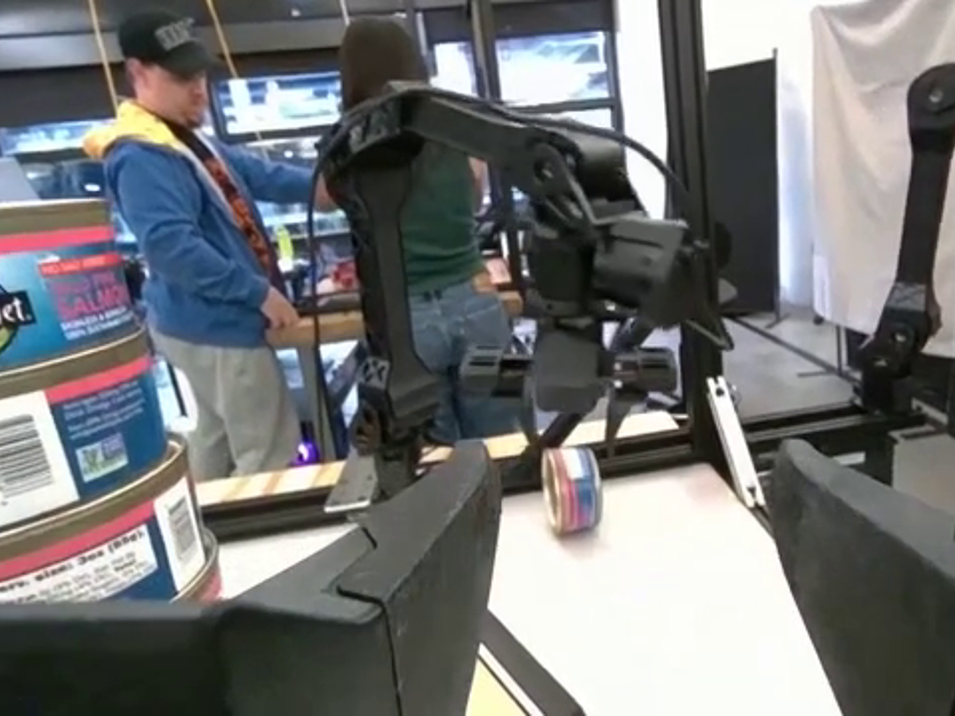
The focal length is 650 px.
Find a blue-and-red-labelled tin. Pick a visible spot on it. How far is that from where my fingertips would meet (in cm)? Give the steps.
Where the fingertips would meet: pixel (633, 477), depth ~ 11.0 cm
Blue-and-red-labelled tin: pixel (46, 430), depth ~ 17.2 cm
Ahead = object depth - fingertip depth = 17.2 - 11.0 = 6.2 cm
Right of the fingertips ~ -15.3 cm
Down from the fingertips ~ -0.1 cm
Straight-line distance = sqrt(ahead**2 + right**2 + down**2) = sqrt(6.2**2 + (-15.3)**2 + (-0.1)**2) = 16.5 cm
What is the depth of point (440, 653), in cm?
7.4
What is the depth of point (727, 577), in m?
0.57
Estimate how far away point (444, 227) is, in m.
1.60
